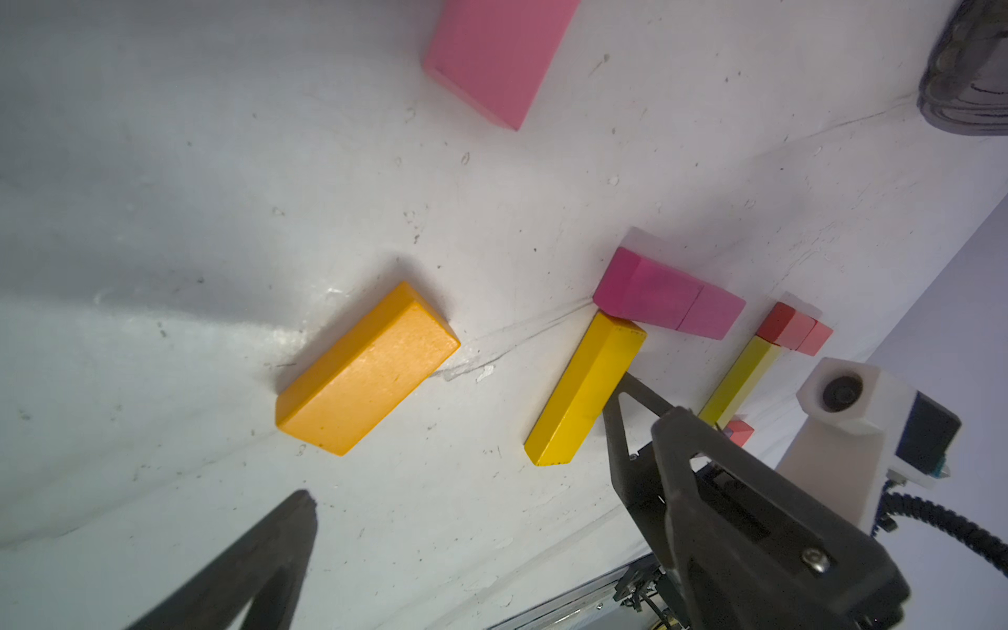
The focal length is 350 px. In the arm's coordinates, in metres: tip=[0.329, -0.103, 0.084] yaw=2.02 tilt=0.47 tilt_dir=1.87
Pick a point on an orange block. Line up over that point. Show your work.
Orange block: pixel (368, 368)
Spot straight below the gripper: (433, 382)
Offset right in the picture ≈ -0.021 m
Offset up in the picture ≈ 0.014 m
Picture right, in the arm's axes = (cos(yaw), sin(yaw)) = (cos(2.02), sin(2.02)) = (-0.434, 0.901)
Picture up, in the arm's axes = (-sin(yaw), cos(yaw)) = (-0.901, -0.434)
Move = offset right · picture right + offset up · picture up = -0.021 · (-0.434, 0.901) + 0.014 · (-0.901, -0.434) = (-0.003, -0.025) m
Target = tip + move = (0.329, -0.103) + (-0.003, -0.025) = (0.326, -0.128) m
Length of the move = √((-0.003)² + (-0.025)²) = 0.025 m
Lined up to begin with (within 0.02 m)? 0.025 ≥ 0.02, so no
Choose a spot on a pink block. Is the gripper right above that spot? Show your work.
Pink block: pixel (499, 54)
Spot straight below the gripper: (433, 382)
Offset right in the picture ≈ 0.027 m
Offset up in the picture ≈ 0.098 m
Picture right, in the arm's axes = (cos(yaw), sin(yaw)) = (cos(2.02), sin(2.02)) = (-0.434, 0.901)
Picture up, in the arm's axes = (-sin(yaw), cos(yaw)) = (-0.901, -0.434)
Move = offset right · picture right + offset up · picture up = 0.027 · (-0.434, 0.901) + 0.098 · (-0.901, -0.434) = (-0.100, -0.018) m
Target = tip + move = (0.329, -0.103) + (-0.100, -0.018) = (0.229, -0.121) m
Length of the move = √((-0.100)² + (-0.018)²) = 0.102 m
Lined up (within 0.02 m)? 0.102 ≥ 0.02, so no
